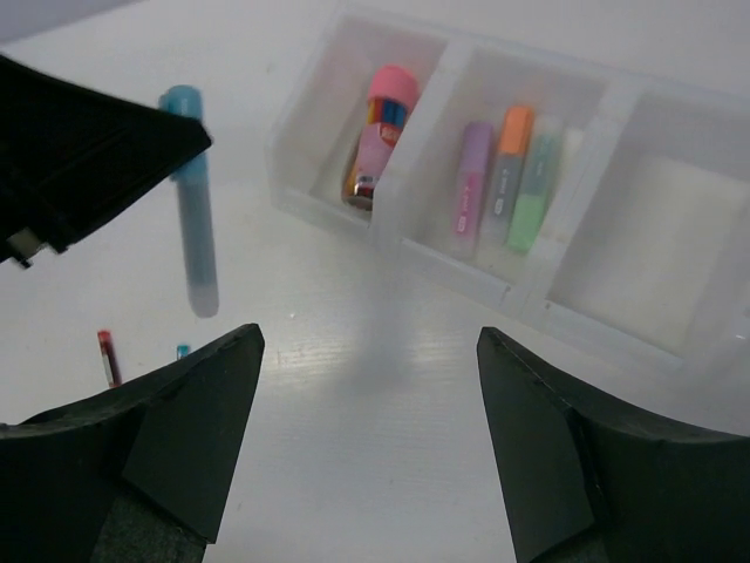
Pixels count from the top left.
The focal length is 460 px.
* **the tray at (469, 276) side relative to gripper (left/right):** right
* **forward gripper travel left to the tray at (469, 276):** 14.2 centimetres
